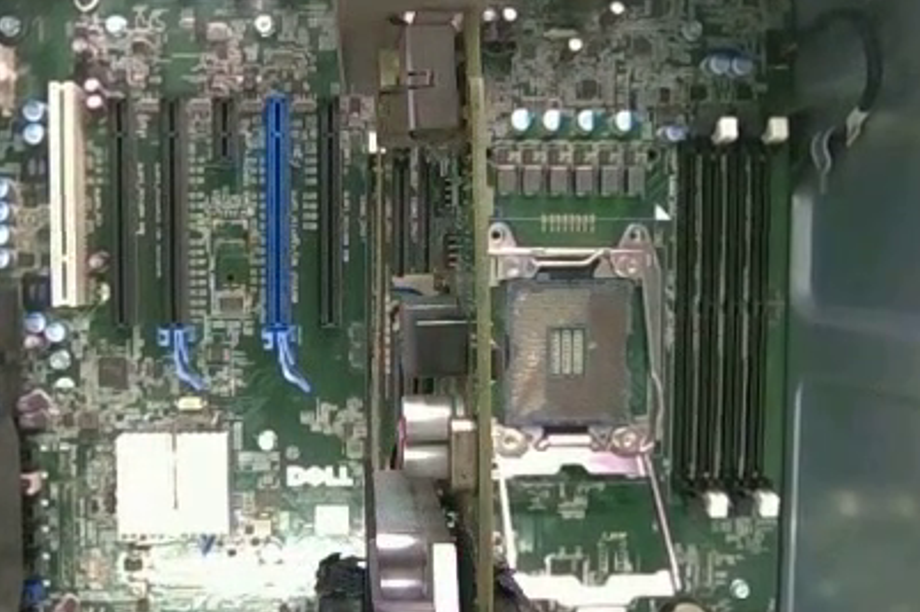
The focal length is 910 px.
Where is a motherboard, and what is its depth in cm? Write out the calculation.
Pixel: (191, 487)
Opposite edges: (27, 323), (784, 314)
Size in the image = √((784 - 27)² + (323 - 314)²) = 757 px
Actual size ≈ 30.2 cm
Distance from the camera = focal length · actual size / size in the image = 910 · 30.2 / 757 = 36.3 cm
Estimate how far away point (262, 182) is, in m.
0.357
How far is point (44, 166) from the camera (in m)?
0.351
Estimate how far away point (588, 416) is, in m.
0.364
